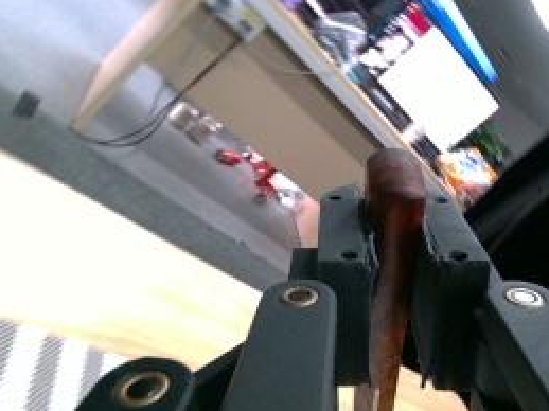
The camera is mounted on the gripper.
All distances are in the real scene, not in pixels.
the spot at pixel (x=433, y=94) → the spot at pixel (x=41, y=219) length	188 cm
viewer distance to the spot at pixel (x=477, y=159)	212 cm
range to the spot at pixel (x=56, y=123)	156 cm
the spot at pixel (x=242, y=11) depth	136 cm
